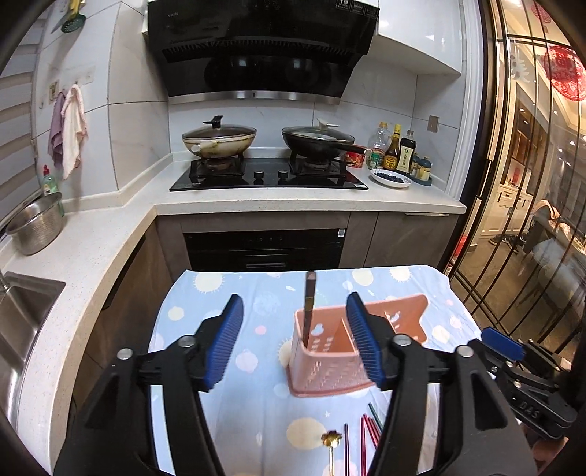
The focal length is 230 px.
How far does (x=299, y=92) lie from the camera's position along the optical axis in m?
0.95

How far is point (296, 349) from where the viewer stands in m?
0.22

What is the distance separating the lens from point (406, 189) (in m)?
0.92

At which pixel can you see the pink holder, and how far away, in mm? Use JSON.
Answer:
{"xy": [330, 370], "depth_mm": 220}

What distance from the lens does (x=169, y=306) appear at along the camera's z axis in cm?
38.0

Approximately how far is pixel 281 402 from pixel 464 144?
1200mm

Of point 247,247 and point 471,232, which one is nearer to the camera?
point 247,247

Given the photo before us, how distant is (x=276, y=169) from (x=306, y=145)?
0.577ft

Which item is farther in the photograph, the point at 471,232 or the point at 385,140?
the point at 385,140

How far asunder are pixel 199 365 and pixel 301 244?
30.11 inches

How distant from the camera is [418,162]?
1.03 metres

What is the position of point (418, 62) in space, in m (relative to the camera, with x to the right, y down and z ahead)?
(0.641, -0.902, 0.761)

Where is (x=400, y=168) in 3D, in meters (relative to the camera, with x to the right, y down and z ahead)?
(0.554, -0.358, 1.043)

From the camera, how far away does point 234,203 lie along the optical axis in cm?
67.5

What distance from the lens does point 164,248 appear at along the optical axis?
726 millimetres

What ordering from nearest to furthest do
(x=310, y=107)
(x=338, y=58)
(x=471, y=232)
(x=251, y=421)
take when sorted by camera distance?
(x=251, y=421), (x=338, y=58), (x=471, y=232), (x=310, y=107)

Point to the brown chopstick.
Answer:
[308,304]

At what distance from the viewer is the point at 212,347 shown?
0.236 ft

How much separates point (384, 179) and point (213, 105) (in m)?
0.91
